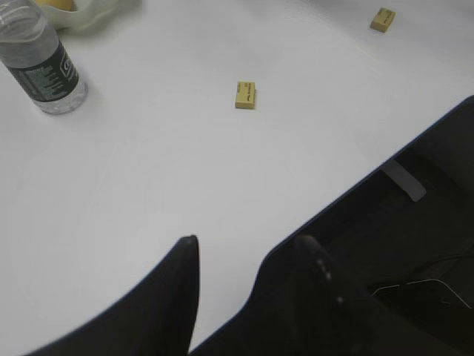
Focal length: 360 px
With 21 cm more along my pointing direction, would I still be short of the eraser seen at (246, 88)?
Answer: yes
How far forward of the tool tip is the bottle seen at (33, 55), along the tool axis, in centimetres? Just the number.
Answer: 26.3
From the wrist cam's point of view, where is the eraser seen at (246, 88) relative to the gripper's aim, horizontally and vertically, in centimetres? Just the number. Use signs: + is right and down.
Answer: 0.6, -0.4
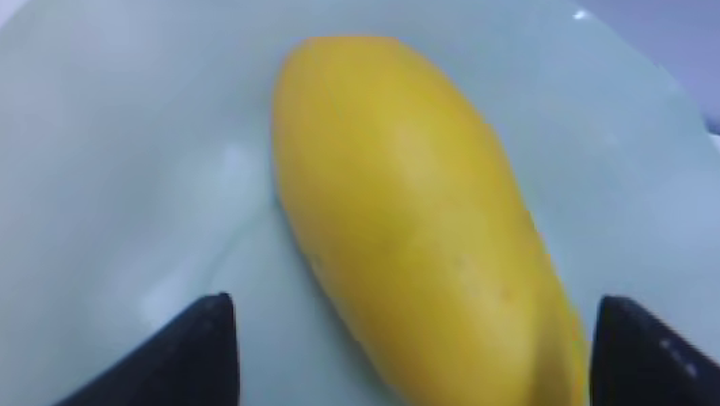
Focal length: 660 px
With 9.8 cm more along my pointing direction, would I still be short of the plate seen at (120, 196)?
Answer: no
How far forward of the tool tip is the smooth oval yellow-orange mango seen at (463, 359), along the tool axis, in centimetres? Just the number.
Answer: 0.8
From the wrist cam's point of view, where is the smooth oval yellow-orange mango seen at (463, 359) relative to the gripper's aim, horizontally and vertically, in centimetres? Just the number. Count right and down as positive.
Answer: 1.0, 1.0
